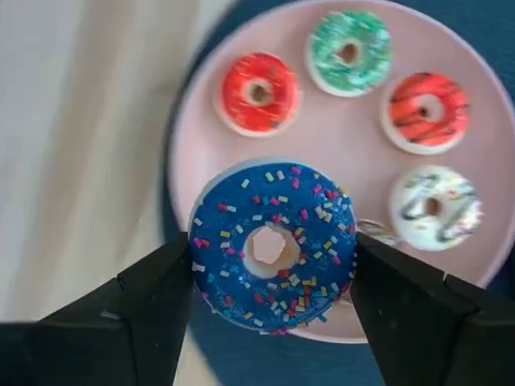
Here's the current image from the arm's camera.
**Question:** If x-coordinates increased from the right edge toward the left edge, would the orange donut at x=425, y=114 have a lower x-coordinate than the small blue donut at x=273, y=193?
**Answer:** yes

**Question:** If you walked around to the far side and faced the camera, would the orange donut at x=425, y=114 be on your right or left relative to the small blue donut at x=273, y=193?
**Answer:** left

